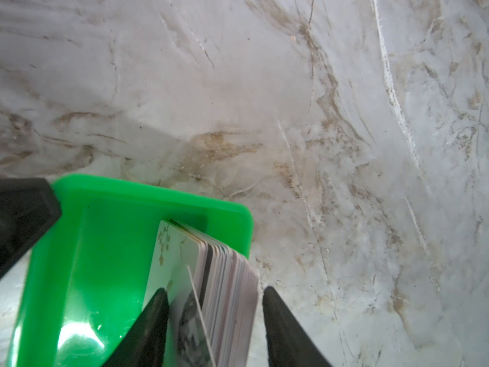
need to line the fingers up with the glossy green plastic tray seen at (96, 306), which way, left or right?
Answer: Left.
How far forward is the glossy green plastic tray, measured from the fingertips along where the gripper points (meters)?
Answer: 0.013m.
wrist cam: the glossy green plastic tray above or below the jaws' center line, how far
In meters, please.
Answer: 0.025m down.
